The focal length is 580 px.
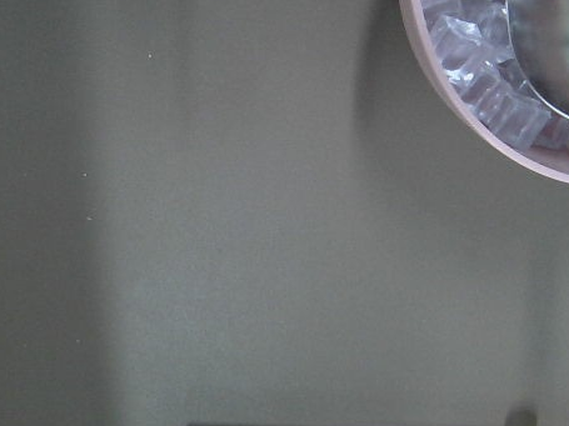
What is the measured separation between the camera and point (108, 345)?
1.132ft

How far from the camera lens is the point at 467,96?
26.9cm

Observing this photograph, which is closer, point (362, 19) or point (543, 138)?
point (543, 138)

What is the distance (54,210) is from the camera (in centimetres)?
32.3

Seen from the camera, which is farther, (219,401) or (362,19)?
(219,401)

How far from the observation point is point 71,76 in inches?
12.13

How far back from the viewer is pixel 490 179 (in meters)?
0.350

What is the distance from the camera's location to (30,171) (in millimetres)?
317

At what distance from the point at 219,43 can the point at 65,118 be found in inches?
3.69

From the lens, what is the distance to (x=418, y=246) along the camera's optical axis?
13.94 inches

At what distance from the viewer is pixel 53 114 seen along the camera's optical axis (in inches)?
12.25

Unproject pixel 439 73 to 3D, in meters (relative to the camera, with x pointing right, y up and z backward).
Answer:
(0.063, 0.057, -0.238)

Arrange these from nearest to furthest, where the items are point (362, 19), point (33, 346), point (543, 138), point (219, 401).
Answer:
point (543, 138)
point (362, 19)
point (33, 346)
point (219, 401)

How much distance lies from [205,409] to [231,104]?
0.619ft

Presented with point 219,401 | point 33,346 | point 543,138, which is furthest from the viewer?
point 219,401

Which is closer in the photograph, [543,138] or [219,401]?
[543,138]

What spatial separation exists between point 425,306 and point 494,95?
0.483ft

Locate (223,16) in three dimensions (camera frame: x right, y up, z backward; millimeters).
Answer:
(-33, 107, -310)

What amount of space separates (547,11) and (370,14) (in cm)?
9.6

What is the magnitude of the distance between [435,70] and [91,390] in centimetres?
26.9

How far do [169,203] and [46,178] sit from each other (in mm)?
69

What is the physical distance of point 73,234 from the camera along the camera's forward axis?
0.327 metres

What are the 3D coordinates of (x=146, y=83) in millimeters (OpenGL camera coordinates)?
(-75, 71, -313)
